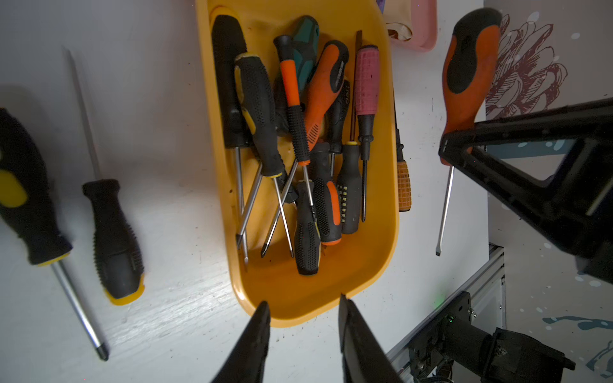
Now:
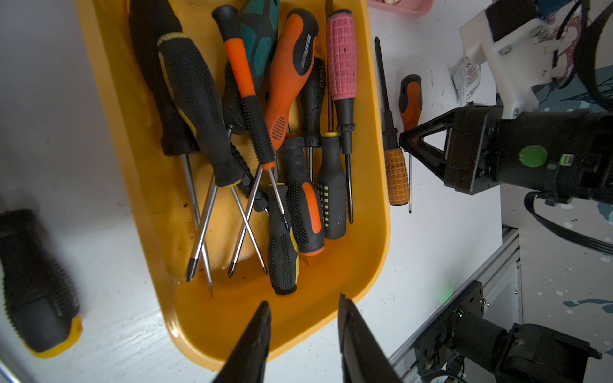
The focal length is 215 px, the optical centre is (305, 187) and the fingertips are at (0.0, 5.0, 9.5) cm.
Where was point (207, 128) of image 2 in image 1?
[264, 127]
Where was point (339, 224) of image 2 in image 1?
[353, 221]
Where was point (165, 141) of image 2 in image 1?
[226, 135]
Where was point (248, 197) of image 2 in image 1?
[282, 189]
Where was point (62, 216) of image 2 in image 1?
[136, 190]
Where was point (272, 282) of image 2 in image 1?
[297, 263]
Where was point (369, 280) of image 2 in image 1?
[376, 272]
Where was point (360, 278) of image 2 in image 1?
[369, 270]
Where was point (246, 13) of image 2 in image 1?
[296, 40]
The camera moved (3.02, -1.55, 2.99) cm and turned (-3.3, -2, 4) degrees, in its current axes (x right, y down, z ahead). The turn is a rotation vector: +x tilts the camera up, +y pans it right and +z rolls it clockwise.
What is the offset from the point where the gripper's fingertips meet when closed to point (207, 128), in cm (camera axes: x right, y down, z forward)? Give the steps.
Same point in image 1: (264, 127)
Lens distortion: small
With the camera's turn undone = (264, 127) rotated by (3.3, 2, -4) degrees = (267, 117)
Parallax in x = 267 - 207 = 60 px
Pixels from centre = 267 - 305 = -38 px
Depth = (focal length * move right - pixels from centre * move ahead) / parallax = (215 * 3.02 - (-38) * 2.99) / 60 = (649.3 - (-113.62)) / 60 = 762.92 / 60 = 12.7 cm
Right of the camera: about -5.8 cm
Down from the camera: about -3.3 cm
From the fingertips = (right, down, depth) - fingertips = (-5.8, -3.3, 12.7) - (0.0, 5.0, 9.5) = (-5.8, -8.3, 3.2) cm
Between the fingers? no
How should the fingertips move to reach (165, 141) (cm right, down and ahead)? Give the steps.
Same point in image 1: (226, 135)
Lens distortion: small
With the camera's turn undone = (226, 135) rotated by (3.3, 2, -4) degrees = (229, 128)
Parallax in x = 229 - 165 = 64 px
Pixels from centre = 229 - 305 = -76 px
Depth = (focal length * move right - pixels from centre * move ahead) / parallax = (215 * 3.02 - (-76) * 2.99) / 64 = (649.3 - (-227.24)) / 64 = 876.54 / 64 = 13.7 cm
Right of the camera = (x - centre x) * depth / focal length = (165 - 305) * 13.7 / 215 = -8.9 cm
Down from the camera = (y - centre y) * depth / focal length = (141 - 187) * 13.7 / 215 = -2.9 cm
From the fingertips = (right, down, depth) - fingertips = (-8.9, -2.9, 13.7) - (0.0, 5.0, 9.5) = (-8.9, -7.9, 4.2) cm
Between the fingers? no
